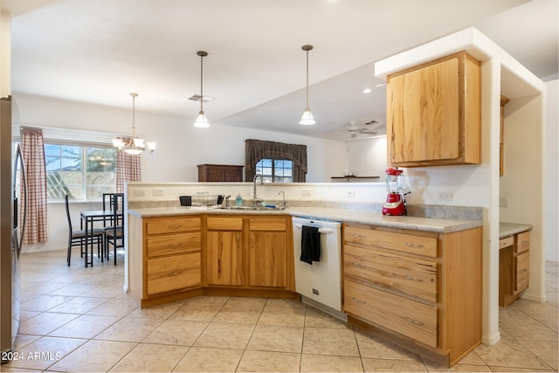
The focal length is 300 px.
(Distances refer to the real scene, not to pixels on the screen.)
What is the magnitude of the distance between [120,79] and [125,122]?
6.58 ft

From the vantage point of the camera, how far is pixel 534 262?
114 inches

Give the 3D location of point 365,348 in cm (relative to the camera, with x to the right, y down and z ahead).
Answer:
(60, 113, 207)

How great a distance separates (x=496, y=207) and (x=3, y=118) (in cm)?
336

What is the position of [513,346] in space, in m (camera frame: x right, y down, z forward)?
(1.65, 1.13, 2.10)

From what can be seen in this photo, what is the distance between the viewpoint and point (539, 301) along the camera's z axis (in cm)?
286

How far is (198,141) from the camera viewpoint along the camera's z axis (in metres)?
6.98

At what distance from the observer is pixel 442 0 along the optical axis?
2383 millimetres

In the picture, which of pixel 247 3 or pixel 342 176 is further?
pixel 342 176

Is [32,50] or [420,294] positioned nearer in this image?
[420,294]

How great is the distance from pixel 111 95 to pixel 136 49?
211cm

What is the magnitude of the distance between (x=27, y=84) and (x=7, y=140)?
11.3 feet

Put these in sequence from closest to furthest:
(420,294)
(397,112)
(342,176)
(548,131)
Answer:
1. (420,294)
2. (397,112)
3. (548,131)
4. (342,176)

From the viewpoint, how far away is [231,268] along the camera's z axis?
3.01 meters

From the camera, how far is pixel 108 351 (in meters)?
2.04

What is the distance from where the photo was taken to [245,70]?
3.85m

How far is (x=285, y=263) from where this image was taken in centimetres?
293

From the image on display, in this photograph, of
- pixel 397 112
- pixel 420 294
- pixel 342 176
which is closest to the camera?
pixel 420 294

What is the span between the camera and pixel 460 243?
6.38ft

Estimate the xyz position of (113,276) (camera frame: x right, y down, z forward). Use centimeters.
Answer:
(-209, 114, 376)

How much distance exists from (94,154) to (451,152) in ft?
20.1

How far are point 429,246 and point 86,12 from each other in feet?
10.7

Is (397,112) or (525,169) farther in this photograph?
(525,169)
